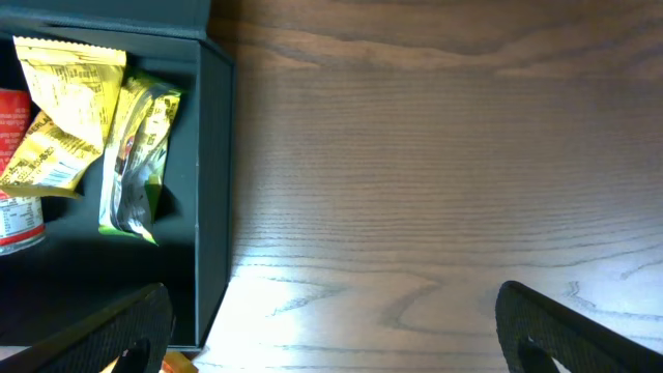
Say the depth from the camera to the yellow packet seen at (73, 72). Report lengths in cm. about 20 centimeters
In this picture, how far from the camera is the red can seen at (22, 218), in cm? about 21 centimeters
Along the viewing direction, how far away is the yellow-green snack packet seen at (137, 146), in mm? about 221 millimeters
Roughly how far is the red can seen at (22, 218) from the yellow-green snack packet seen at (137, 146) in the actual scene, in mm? about 84 millimeters
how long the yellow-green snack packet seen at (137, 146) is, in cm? about 11 centimeters
